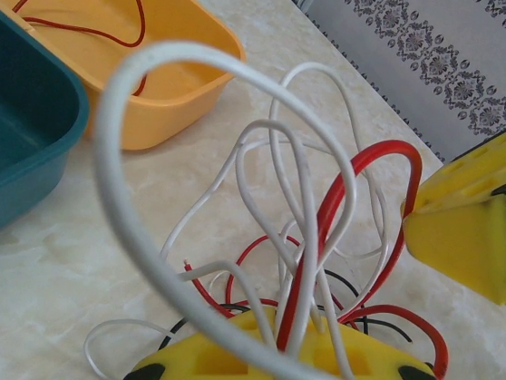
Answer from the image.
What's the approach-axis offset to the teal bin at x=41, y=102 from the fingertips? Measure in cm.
Approx. 15.9 cm.
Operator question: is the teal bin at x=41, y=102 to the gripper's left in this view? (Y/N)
Y
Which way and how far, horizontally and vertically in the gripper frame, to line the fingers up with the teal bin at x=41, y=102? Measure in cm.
Left 15.4 cm, up 2.7 cm.
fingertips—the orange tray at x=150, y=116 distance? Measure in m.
Roughly 0.192 m.
